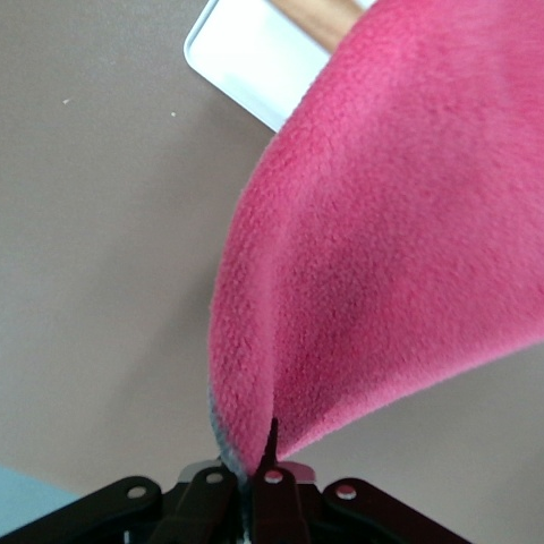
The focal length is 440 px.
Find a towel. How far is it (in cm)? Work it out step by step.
Position in the image: (439, 215)
Edges: (333, 56), (474, 368)
Size in the image = sqrt((474 - 333)^2 + (368 - 56)^2) = 342 px
Real size: about 12.8 cm
Depth = focal length * real size / size in the image = 440 * 12.8 / 342 = 16.5 cm
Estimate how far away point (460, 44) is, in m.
0.170
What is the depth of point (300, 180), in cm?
14.3
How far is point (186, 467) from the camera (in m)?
0.339
